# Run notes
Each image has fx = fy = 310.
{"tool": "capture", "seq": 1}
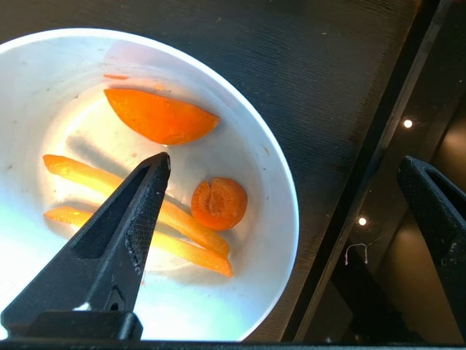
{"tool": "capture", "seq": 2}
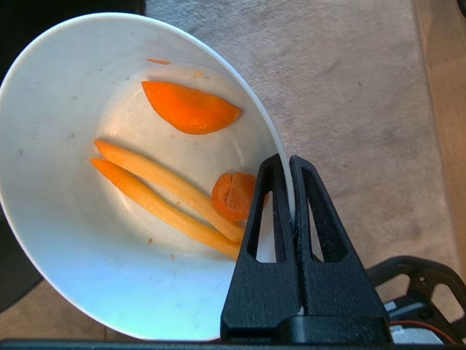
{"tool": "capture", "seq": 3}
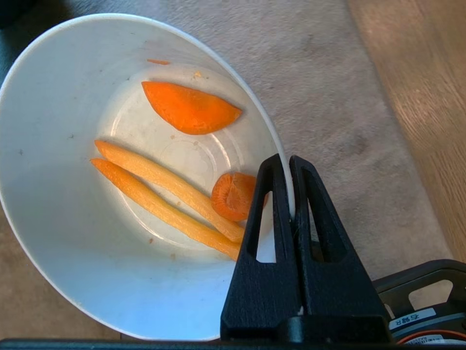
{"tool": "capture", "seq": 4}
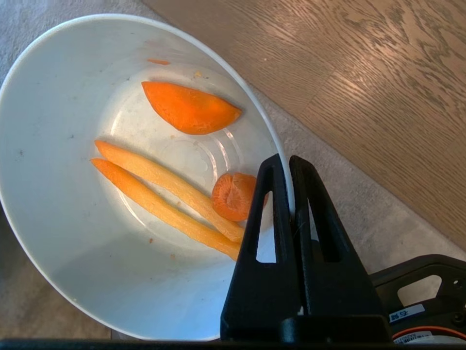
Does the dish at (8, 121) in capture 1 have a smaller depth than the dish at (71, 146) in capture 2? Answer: Yes.
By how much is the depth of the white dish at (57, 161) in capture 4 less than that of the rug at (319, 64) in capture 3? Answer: 55.7 centimeters.
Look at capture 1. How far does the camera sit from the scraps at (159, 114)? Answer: About 12.9 centimeters.
